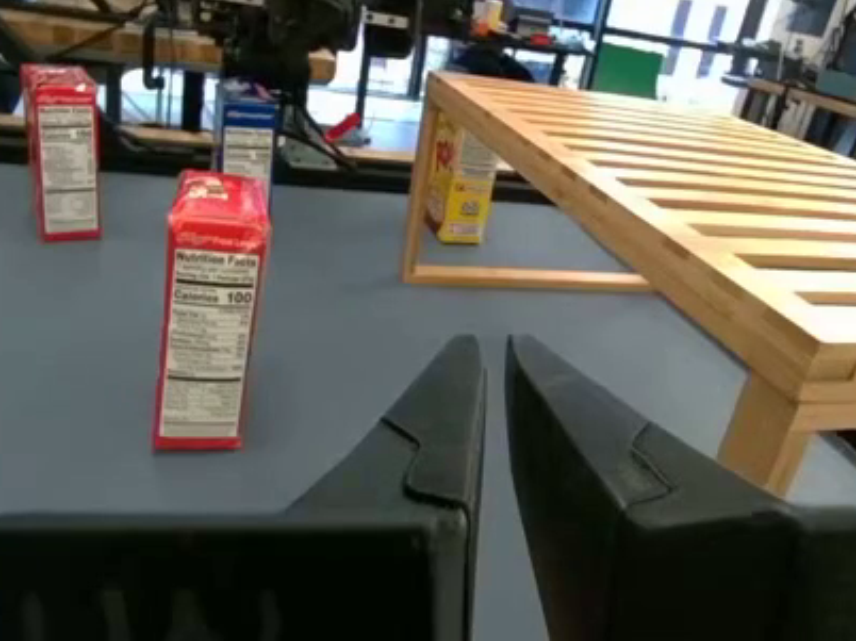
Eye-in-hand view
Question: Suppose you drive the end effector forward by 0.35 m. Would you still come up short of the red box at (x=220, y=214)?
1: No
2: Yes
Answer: 1

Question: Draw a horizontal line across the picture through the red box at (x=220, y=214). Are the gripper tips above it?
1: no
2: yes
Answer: 1

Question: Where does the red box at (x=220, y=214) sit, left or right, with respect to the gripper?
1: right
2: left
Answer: 2

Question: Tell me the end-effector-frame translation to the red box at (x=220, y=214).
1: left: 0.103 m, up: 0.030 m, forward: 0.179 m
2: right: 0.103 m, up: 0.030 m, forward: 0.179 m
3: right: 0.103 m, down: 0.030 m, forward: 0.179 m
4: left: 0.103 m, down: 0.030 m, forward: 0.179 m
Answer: 4

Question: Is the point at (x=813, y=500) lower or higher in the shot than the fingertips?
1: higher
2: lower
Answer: 2

